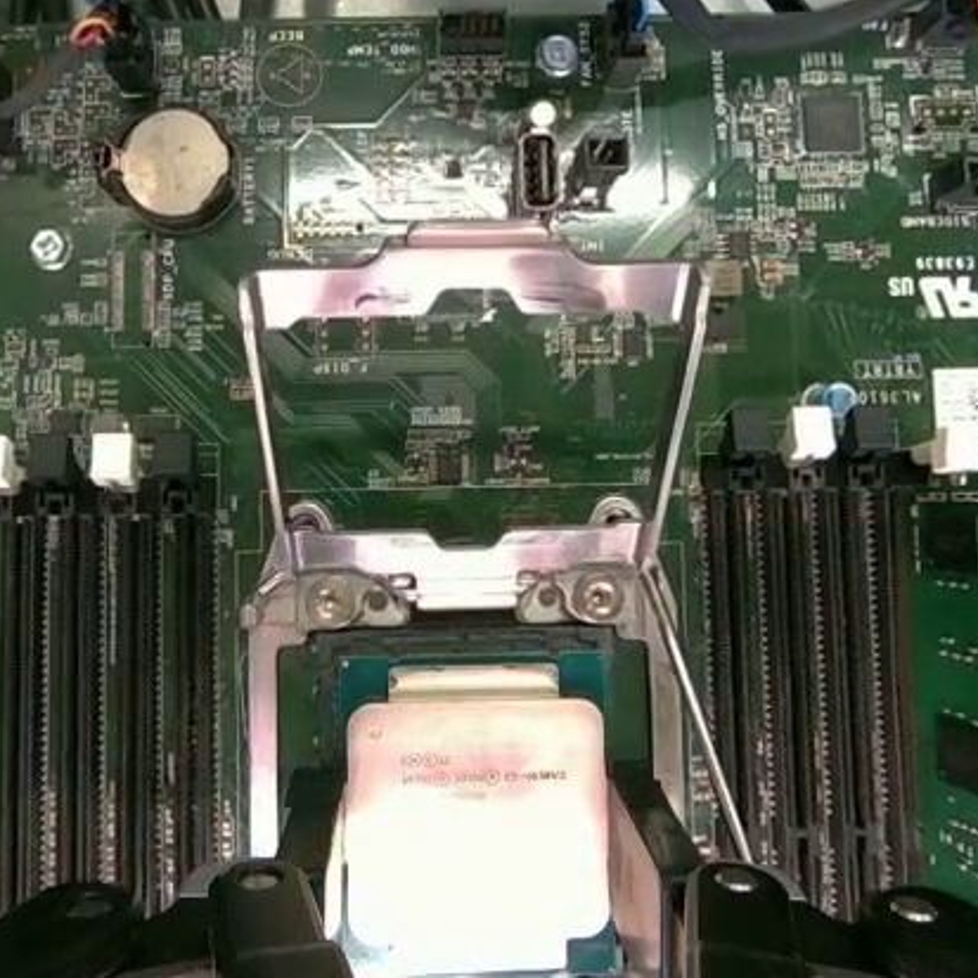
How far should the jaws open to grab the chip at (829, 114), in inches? 0.5 in.
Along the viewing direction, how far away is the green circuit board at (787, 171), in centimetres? 17.6 cm.
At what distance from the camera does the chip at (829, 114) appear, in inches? 6.9 in.
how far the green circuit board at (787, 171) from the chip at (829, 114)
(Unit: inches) 0.5 in.
